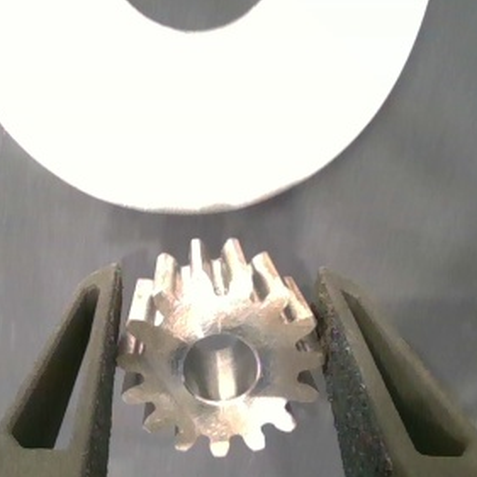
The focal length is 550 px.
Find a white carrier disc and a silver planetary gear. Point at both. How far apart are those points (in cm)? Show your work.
White carrier disc: pixel (187, 116), depth ~ 16.1 cm
Silver planetary gear: pixel (218, 372), depth ~ 11.7 cm
Gap in the image plane ~ 7.0 cm
Depth gap = 16.1 - 11.7 = 4.4 cm
Total distance = sqrt(gap in the image plane**2 + depth gap**2) = sqrt(7.0**2 + 4.4**2) = 8.3 cm
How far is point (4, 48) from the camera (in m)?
0.157
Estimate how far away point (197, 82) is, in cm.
16.0
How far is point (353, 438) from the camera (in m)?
0.095
